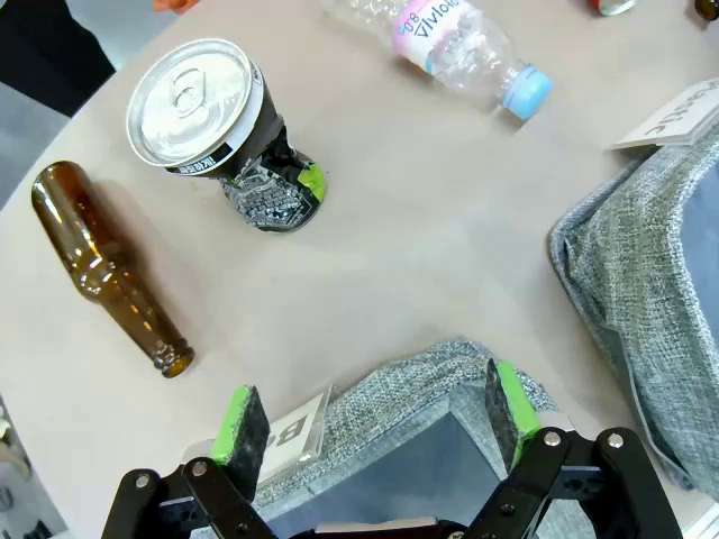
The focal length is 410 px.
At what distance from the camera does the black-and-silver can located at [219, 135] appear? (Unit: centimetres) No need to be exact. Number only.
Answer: 13
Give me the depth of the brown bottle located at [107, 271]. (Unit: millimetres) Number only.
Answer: 227
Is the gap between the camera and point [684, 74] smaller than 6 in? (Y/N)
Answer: N.
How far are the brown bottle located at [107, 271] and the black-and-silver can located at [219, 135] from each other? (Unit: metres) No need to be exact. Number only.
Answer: 0.16
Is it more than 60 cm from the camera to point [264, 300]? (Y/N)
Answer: N.
